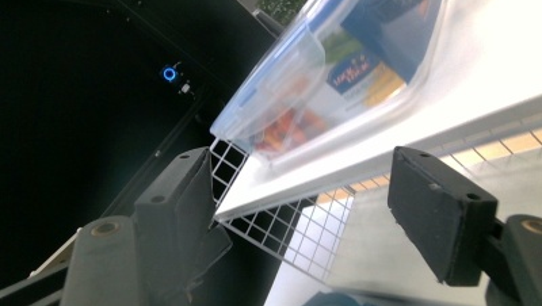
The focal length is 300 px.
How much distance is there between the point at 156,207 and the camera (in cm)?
6.7

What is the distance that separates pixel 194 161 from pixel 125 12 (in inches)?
63.65

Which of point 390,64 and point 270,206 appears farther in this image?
point 270,206

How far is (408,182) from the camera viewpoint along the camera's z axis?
8.9 cm

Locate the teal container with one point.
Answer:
[335,303]

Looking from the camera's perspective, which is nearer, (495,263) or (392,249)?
(495,263)

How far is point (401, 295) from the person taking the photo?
29.9 centimetres

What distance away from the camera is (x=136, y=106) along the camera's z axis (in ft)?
4.569

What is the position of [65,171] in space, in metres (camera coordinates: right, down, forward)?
(-0.810, 0.072, 1.170)

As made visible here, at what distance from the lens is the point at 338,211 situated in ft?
1.592

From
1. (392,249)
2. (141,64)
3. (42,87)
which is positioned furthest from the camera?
(141,64)

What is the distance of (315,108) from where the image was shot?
0.190 metres

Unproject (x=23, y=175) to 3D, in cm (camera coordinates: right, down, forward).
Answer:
(-91.9, 8.3, 110.4)

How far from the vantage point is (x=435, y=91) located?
5.31 inches

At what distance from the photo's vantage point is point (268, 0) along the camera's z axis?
358.6 cm

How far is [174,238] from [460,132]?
0.111m

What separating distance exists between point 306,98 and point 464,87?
8.7 cm

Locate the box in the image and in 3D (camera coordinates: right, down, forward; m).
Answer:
(342,61), at (0.037, -0.048, 0.152)

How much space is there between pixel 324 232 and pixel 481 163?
25.0 centimetres
